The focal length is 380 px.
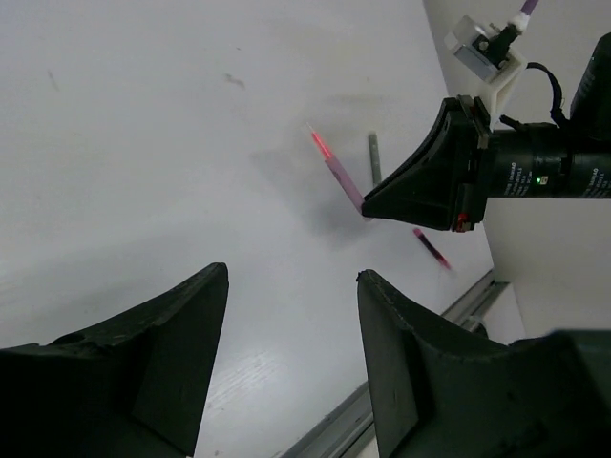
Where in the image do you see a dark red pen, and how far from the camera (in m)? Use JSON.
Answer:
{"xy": [431, 250], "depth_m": 0.634}

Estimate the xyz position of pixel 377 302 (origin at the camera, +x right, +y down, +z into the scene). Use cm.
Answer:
(2.0, 2.0, 10.4)

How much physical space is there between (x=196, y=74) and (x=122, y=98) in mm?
84

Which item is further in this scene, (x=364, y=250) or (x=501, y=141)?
(x=364, y=250)

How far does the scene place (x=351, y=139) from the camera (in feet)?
1.744

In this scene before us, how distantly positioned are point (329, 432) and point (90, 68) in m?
0.433

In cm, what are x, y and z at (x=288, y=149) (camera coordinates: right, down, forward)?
(-2.0, -9.8, 44.5)

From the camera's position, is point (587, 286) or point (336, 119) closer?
point (336, 119)

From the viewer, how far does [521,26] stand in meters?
0.243

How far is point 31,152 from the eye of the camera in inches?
10.58

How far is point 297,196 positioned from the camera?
442 mm

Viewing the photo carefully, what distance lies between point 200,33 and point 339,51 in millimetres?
233

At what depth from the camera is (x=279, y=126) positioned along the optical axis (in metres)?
0.441

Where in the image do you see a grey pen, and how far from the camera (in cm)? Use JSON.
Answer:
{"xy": [375, 156], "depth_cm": 55.6}

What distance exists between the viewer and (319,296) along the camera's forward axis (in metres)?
0.441

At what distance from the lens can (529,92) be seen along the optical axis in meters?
0.734

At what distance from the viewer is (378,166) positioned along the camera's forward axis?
55.8cm

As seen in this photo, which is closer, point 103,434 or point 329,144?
point 103,434

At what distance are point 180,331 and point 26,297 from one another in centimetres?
22.3
